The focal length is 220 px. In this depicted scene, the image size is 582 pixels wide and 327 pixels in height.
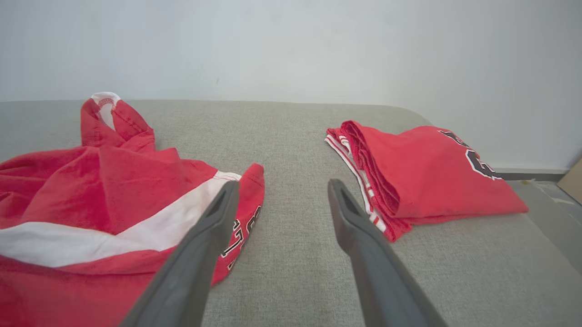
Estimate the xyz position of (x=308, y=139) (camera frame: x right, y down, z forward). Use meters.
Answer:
(0.024, -0.062, 0.330)

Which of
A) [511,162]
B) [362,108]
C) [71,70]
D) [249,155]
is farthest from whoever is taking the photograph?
[511,162]

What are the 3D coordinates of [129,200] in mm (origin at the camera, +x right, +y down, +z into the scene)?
(-141, 17, 190)

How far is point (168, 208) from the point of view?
0.187m

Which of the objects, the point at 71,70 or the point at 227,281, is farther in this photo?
the point at 71,70

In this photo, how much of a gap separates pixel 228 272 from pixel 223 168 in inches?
5.04

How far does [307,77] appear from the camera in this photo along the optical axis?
57.8cm

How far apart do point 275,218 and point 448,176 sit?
19.7 centimetres

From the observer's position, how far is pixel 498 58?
1.798 ft

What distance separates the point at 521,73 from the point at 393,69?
1.197ft

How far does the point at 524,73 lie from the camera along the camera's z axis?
57.1 cm

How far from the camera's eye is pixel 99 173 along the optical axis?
205mm

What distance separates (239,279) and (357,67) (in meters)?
0.575

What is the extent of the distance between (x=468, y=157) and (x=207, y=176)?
0.321m

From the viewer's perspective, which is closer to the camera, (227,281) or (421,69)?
(227,281)

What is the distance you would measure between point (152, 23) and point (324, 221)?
1.965 ft

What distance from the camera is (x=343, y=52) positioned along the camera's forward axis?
0.543m

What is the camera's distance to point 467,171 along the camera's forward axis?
0.852 ft

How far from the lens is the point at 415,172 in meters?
0.229

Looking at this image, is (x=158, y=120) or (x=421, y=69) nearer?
(x=158, y=120)

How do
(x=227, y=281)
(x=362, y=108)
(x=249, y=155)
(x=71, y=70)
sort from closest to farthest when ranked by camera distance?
1. (x=227, y=281)
2. (x=249, y=155)
3. (x=362, y=108)
4. (x=71, y=70)

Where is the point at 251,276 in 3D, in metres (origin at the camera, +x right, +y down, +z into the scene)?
(-0.034, 0.080, 0.185)

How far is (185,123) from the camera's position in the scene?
0.351 meters
